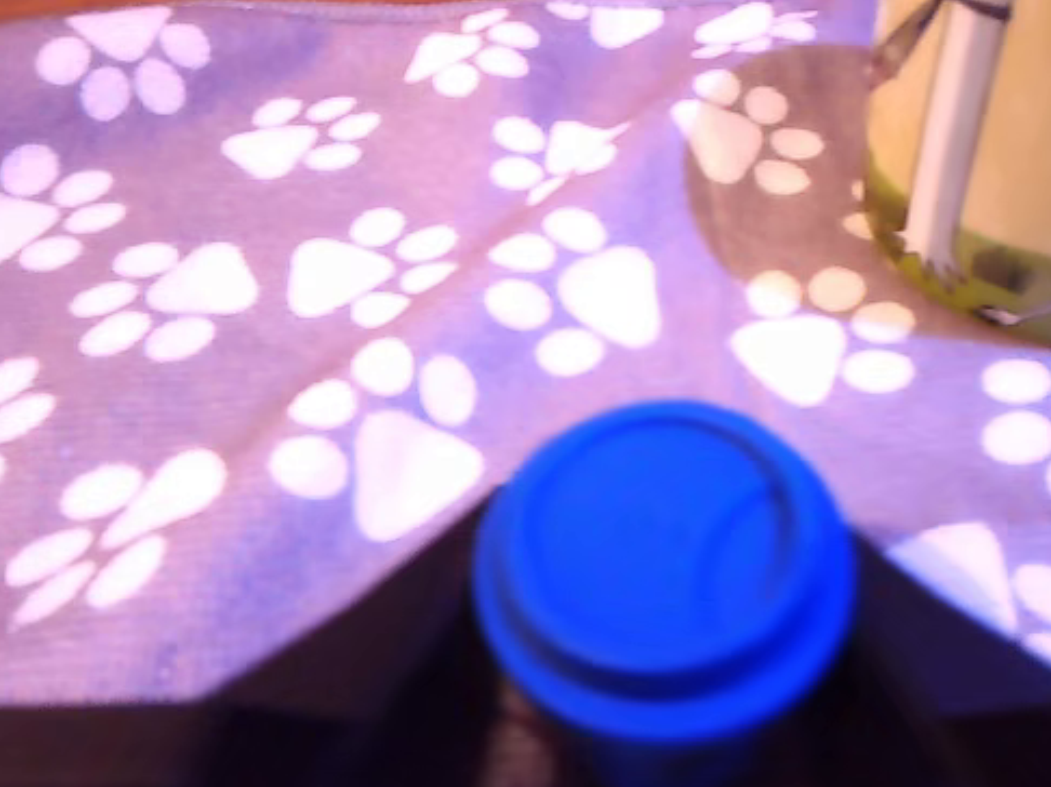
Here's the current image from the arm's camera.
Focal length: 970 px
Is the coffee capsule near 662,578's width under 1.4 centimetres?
No.
